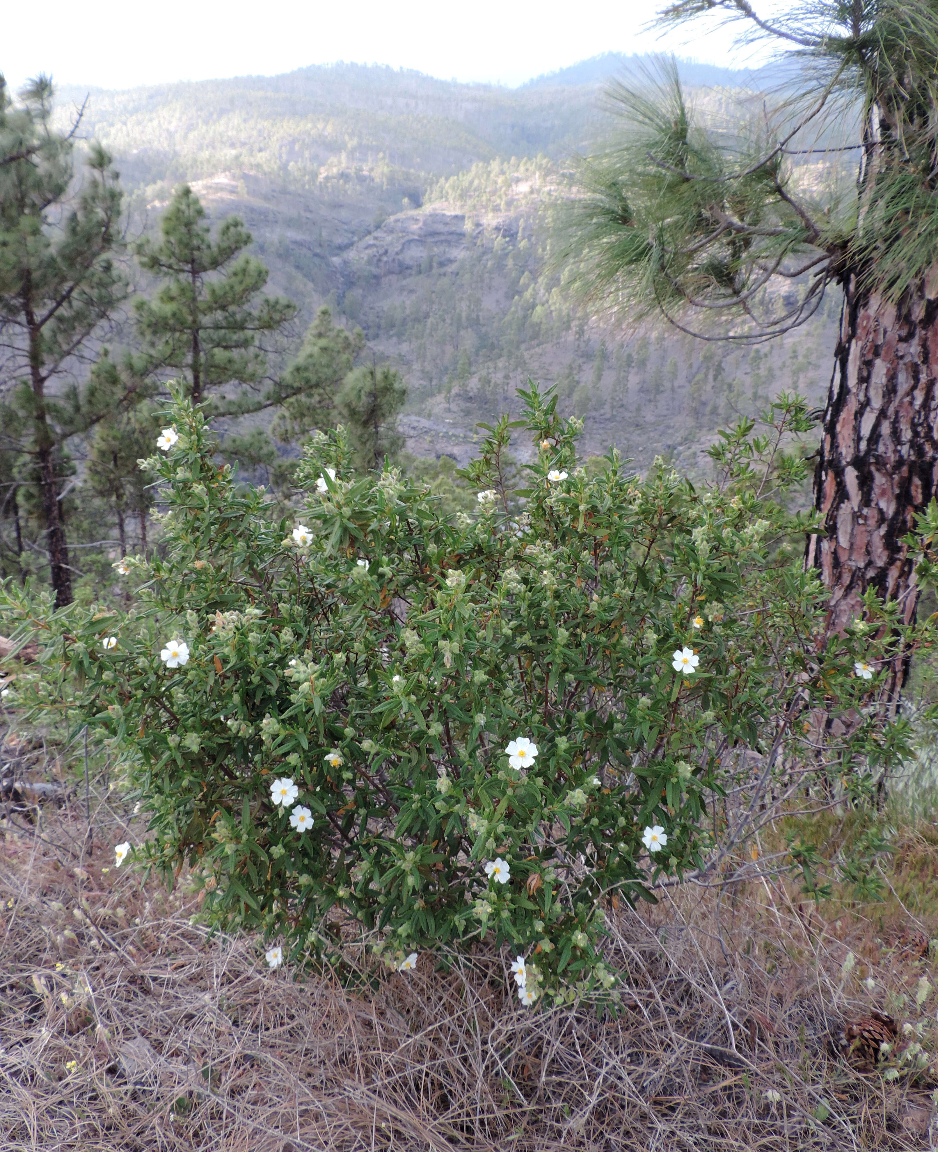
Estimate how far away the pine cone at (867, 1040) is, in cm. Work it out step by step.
Opposite edges: (885, 1012), (851, 1056)
Actual size ≈ 13.2 cm
Apparent size = √((885 - 851)² + (1056 - 1012)²) = 56 px
Focal length ≈ 660 px
Distance = focal length × actual size / apparent size = 660 × 13.2 / 56 = 155.6 cm
